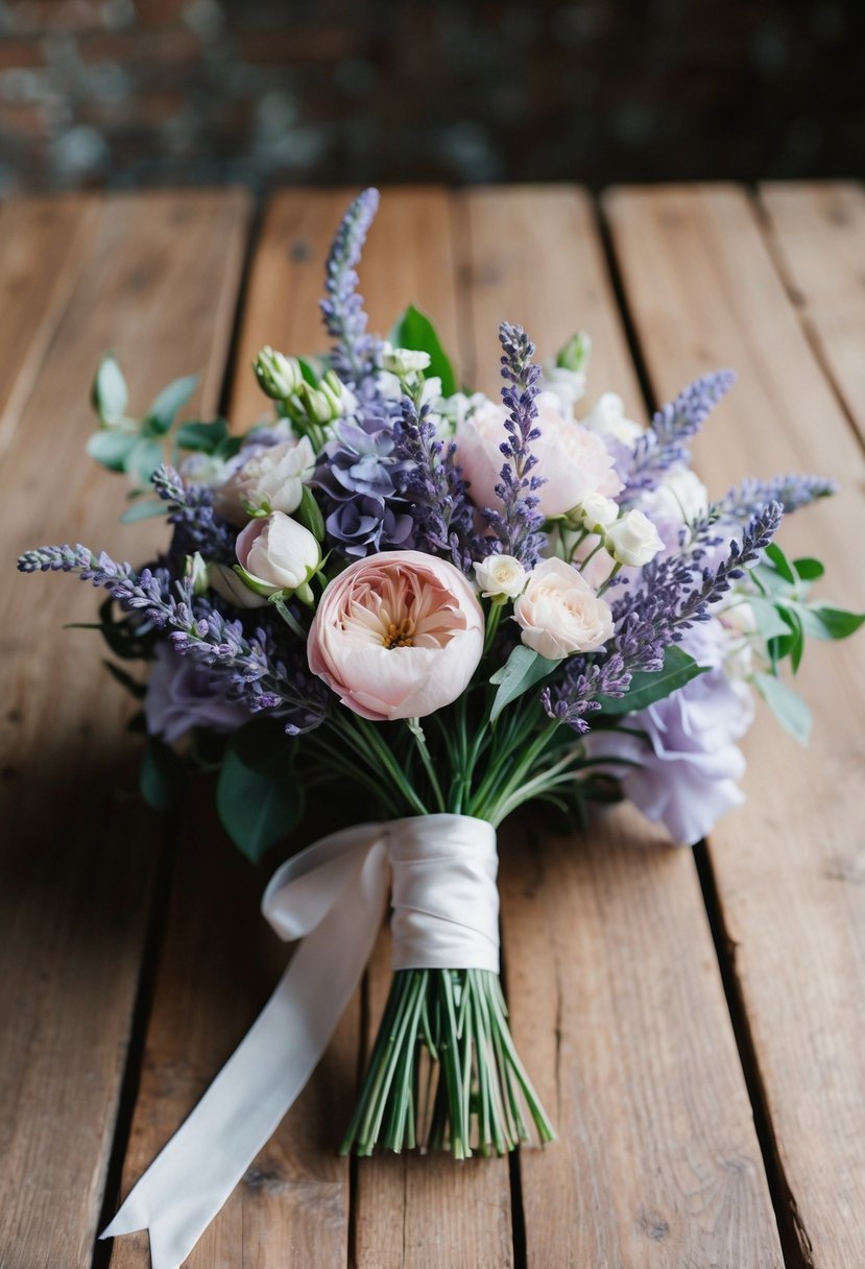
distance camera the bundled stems The bundled stems sits about 74.6 cm away.
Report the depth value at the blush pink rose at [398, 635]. The camera is 70.7 cm from the blush pink rose at [398, 635].
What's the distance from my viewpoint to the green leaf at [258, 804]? Estimated at 79.4 cm.
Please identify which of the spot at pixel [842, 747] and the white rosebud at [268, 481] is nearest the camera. The white rosebud at [268, 481] is closer to the camera.
